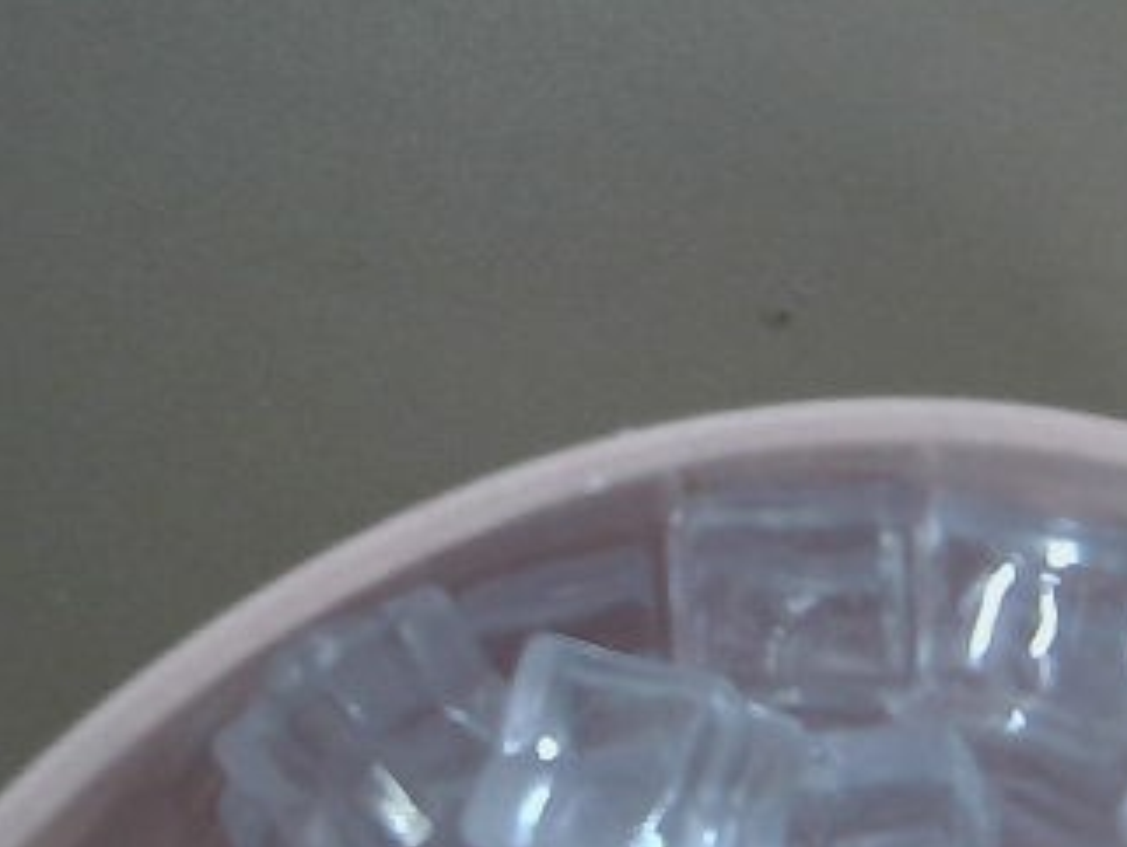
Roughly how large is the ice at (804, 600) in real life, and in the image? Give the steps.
True size: about 2.8 cm
Edge pixels: (670, 600), (908, 600)
Size in the image = 908 - 670 = 238 px
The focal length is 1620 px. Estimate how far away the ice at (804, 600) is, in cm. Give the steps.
Distance = focal length * true size / size in the image = 1620 * 2.8 / 238 = 19.1 cm
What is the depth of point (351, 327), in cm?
22.1
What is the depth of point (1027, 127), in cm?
23.8
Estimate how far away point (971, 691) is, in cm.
18.4
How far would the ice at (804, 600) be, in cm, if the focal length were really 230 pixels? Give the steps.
Distance = focal length * true size / size in the image = 230 * 2.8 / 238 = 2.7 cm
